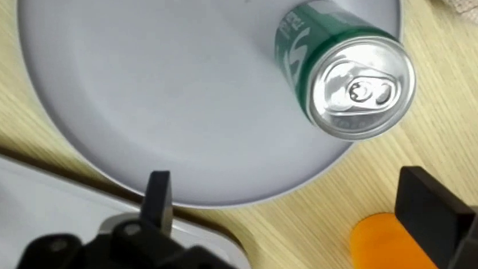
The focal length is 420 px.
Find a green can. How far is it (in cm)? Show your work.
Location: (343, 60)
Endpoints: (312, 122), (368, 23)
Size in the image = √((368 − 312)² + (122 − 23)²) = 114 px
Real size ≈ 5.4 cm
Depth = focal length × real size ÷ size in the image = 420 × 5.4 ÷ 114 = 19.9 cm
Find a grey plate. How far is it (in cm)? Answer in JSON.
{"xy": [151, 10], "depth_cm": 29.5}
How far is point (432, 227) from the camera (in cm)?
13.6
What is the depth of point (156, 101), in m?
0.325
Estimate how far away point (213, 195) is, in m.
0.350
